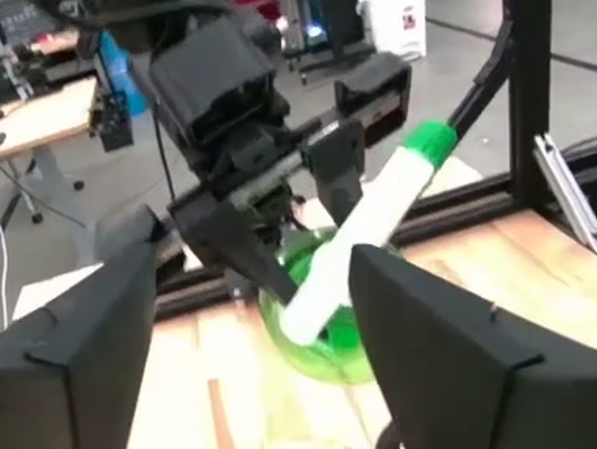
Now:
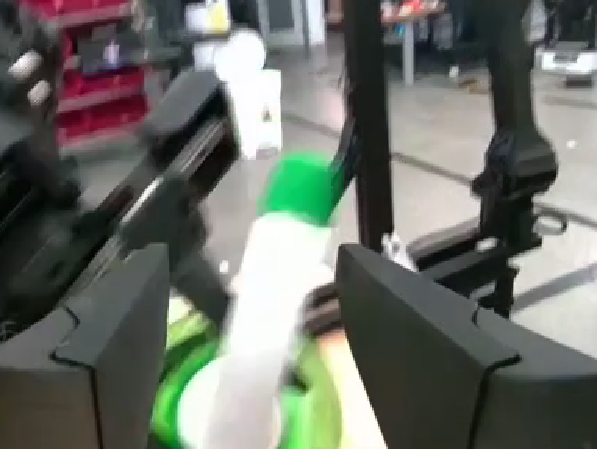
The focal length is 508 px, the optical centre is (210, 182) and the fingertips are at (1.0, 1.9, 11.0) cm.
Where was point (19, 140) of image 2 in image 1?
[271, 69]
